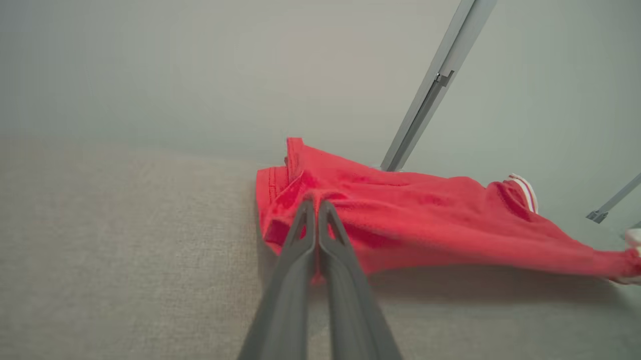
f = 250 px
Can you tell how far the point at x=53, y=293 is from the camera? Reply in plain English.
The z-distance from the camera to the point at x=53, y=293 is 12.6 cm.
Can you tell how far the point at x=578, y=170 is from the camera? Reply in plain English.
The z-distance from the camera to the point at x=578, y=170 is 77.5 cm.
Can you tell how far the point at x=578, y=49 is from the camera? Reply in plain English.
The z-distance from the camera to the point at x=578, y=49 is 52.7 cm.
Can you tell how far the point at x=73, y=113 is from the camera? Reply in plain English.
The z-distance from the camera to the point at x=73, y=113 is 42.3 cm.
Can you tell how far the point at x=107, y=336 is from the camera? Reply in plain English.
The z-distance from the camera to the point at x=107, y=336 is 11.8 cm.
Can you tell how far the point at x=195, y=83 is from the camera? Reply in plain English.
The z-distance from the camera to the point at x=195, y=83 is 43.8 cm.
